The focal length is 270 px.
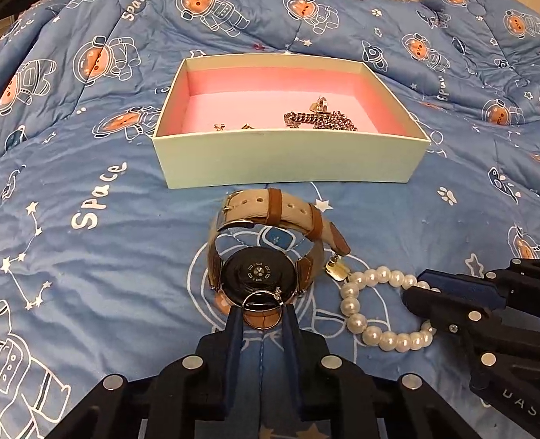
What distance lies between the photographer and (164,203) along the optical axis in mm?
170

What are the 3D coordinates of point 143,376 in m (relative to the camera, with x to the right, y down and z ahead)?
(-0.055, 0.067, 0.091)

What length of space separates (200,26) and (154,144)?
0.345 meters

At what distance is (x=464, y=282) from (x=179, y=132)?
243 mm

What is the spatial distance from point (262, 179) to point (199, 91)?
0.159 meters

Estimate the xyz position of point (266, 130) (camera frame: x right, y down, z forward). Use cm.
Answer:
(-0.2, -5.5, 15.6)

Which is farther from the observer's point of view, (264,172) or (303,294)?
(264,172)

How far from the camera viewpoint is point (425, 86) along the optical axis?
16.14 inches

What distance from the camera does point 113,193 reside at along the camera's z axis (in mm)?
171

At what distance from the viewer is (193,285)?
128 millimetres

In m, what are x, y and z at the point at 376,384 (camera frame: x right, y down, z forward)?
(0.034, 0.051, 0.066)

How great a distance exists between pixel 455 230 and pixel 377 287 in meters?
0.096

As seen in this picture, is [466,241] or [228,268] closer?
[228,268]

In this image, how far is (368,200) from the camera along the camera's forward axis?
0.611 ft

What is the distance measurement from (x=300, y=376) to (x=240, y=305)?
54 millimetres

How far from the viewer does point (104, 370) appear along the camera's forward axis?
3.46 inches

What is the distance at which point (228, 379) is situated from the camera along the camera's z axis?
2.69 inches

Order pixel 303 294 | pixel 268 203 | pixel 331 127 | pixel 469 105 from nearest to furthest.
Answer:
pixel 268 203
pixel 303 294
pixel 331 127
pixel 469 105

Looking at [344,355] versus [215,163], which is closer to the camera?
[344,355]

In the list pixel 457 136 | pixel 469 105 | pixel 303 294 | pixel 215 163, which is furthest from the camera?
pixel 469 105

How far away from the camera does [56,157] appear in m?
0.203

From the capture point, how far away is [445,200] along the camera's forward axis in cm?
19.2

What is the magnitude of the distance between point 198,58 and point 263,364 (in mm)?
278
